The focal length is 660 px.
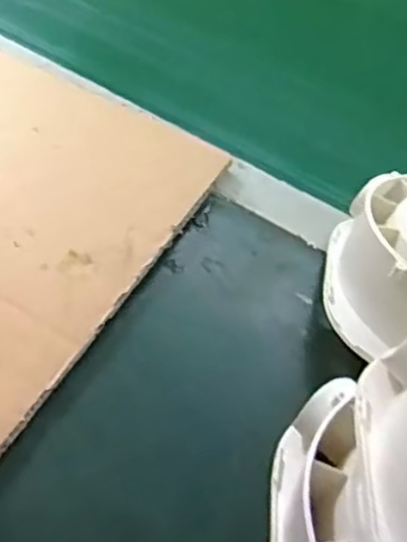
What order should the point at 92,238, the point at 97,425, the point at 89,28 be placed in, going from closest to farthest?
the point at 97,425, the point at 92,238, the point at 89,28

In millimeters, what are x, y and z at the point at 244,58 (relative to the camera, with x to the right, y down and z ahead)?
(37, -189, 573)

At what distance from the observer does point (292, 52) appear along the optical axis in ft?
1.904

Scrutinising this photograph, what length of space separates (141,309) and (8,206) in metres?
0.108

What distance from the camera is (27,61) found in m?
0.501

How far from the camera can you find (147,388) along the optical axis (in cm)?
35.9

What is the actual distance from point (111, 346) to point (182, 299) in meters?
0.052

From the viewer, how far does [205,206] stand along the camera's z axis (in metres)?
0.435

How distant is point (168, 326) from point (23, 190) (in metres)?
0.131

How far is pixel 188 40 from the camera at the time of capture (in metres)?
0.574

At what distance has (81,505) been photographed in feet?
1.054

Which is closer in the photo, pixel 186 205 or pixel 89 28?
pixel 186 205

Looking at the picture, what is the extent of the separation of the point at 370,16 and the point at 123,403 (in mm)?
455

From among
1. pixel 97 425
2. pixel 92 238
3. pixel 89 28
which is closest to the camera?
pixel 97 425

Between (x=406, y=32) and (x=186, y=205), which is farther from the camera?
(x=406, y=32)

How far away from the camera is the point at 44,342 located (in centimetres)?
34.8

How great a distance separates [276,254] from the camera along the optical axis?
16.60 inches

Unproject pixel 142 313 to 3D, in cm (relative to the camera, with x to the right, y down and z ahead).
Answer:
(-3.6, 2.3, 38.6)

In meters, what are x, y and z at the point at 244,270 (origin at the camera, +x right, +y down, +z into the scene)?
(0.024, -0.001, 0.411)

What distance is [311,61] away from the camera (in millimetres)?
577

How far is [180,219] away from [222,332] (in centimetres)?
7.7

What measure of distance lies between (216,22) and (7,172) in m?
0.272
